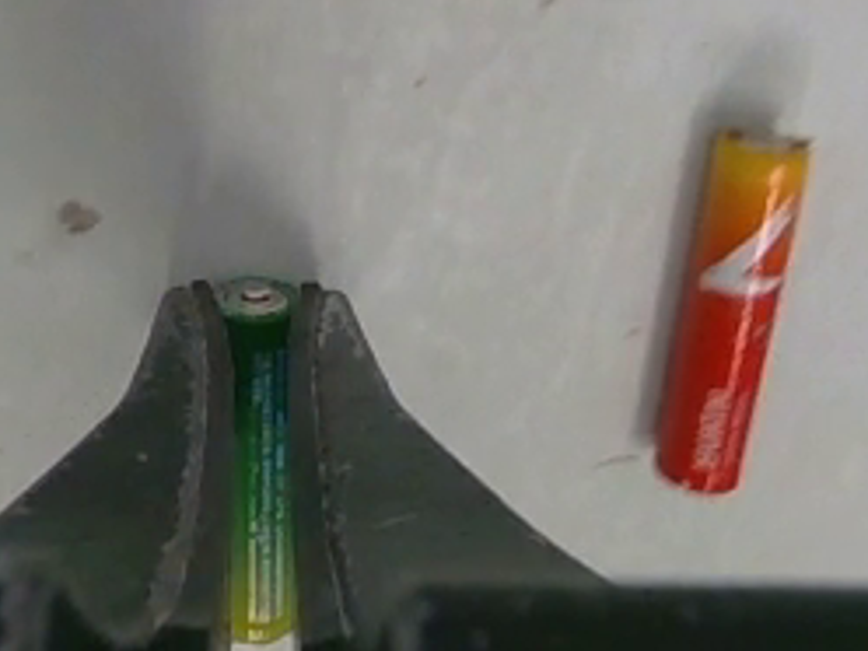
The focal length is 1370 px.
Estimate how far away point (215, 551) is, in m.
0.081
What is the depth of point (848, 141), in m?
0.157
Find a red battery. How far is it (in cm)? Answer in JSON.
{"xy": [726, 313], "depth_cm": 15.4}
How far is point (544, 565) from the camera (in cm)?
7.6
